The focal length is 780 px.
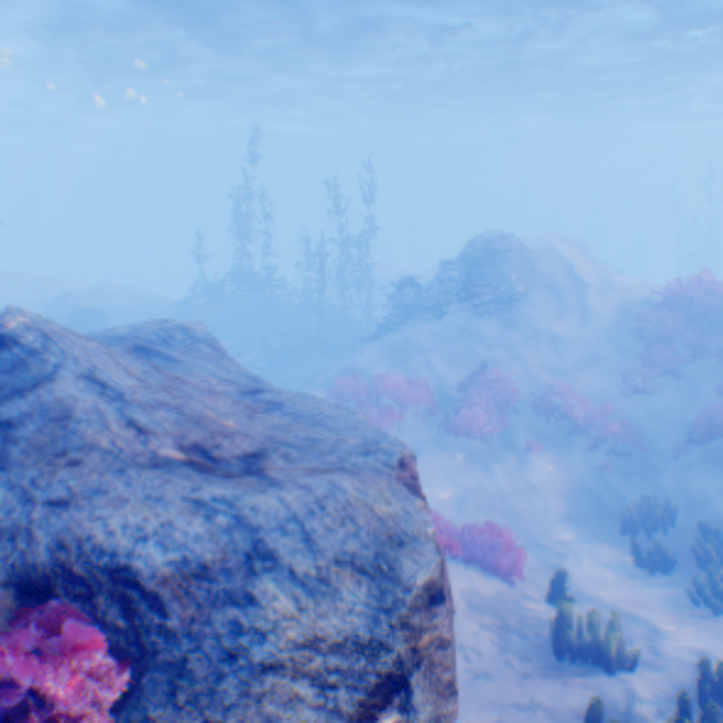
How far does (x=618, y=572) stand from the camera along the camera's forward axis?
42.7 ft

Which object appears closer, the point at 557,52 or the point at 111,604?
the point at 111,604

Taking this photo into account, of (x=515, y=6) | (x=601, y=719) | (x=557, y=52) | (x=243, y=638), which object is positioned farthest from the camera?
(x=557, y=52)

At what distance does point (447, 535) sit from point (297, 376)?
1645 cm

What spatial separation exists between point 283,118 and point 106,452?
53.2 metres

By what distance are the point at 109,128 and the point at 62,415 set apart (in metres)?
61.9

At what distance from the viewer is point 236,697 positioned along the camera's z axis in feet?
14.1

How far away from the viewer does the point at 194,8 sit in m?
28.4

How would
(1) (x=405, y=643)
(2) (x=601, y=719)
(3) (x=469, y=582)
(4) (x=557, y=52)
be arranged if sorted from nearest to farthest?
(1) (x=405, y=643) < (2) (x=601, y=719) < (3) (x=469, y=582) < (4) (x=557, y=52)

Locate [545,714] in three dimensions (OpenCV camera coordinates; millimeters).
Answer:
(1936, 3628, 8110)

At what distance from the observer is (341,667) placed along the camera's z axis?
4.49m

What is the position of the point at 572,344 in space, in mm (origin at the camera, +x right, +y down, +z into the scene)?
(5625, -466, 20180)

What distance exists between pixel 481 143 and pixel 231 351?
4605 centimetres

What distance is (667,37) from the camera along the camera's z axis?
100ft

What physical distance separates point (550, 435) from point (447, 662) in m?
13.2

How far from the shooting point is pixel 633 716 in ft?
26.4

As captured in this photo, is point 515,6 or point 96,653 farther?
point 515,6

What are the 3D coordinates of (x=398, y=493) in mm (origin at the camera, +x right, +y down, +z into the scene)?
(301, 964, 5812)

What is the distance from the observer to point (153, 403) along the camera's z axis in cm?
676

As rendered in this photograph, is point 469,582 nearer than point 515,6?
Yes

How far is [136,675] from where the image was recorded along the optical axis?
14.1ft

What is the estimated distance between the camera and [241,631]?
4427 millimetres

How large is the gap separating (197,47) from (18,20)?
701cm
